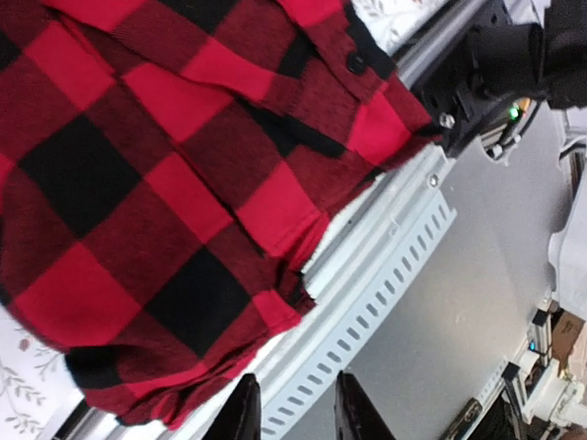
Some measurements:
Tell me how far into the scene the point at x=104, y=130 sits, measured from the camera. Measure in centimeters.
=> 11.8 cm
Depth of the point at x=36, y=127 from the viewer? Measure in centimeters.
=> 10.2 cm
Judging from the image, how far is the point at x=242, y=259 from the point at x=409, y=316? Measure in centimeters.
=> 17.7 cm
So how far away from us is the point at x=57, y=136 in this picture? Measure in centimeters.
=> 10.7 cm
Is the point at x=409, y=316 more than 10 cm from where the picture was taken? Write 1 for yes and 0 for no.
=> 1
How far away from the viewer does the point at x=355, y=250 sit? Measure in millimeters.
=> 217 mm
